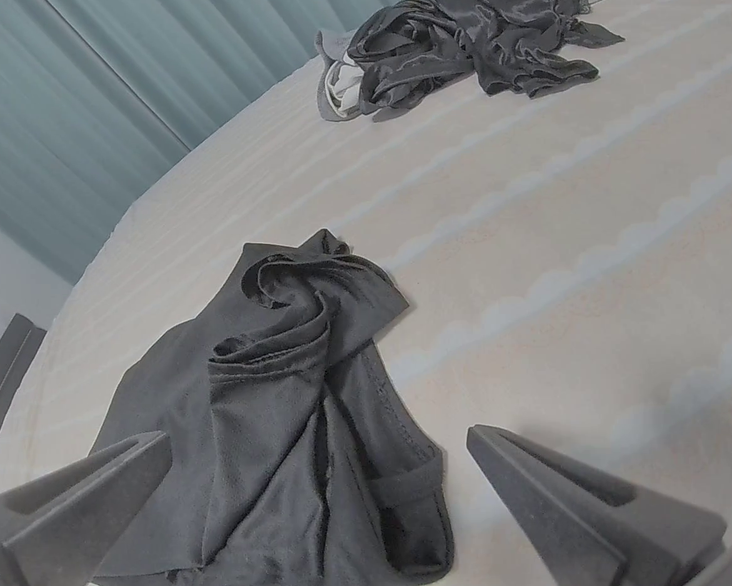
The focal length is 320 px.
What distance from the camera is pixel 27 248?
5.125 feet

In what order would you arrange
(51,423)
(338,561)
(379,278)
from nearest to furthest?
(338,561), (379,278), (51,423)

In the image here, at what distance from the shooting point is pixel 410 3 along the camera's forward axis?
0.338 metres

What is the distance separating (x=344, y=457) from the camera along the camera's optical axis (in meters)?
0.142

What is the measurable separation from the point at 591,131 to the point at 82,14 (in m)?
1.938

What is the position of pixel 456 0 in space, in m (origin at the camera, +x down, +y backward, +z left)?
(-0.360, -0.315, -0.129)

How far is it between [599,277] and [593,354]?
0.040m

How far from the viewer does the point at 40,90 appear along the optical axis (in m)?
0.956

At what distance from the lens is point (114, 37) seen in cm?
94.3

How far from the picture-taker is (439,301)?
0.604 feet

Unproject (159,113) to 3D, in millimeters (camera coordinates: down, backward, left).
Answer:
(-905, -1267, 1012)

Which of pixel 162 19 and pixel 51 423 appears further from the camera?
pixel 162 19

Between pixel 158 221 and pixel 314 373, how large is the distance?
767mm

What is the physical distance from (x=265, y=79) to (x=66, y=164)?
1284 mm

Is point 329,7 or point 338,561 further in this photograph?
point 329,7

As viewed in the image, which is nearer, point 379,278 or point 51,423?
point 379,278

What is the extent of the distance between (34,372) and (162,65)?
55.68 inches

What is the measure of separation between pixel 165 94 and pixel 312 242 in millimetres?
1623

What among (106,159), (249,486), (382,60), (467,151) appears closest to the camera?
(249,486)

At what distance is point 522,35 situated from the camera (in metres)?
0.267

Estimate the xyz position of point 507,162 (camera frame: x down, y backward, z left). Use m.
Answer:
(-0.092, -0.218, -0.105)

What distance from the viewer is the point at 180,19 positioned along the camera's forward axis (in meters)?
0.991

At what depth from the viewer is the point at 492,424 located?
134mm
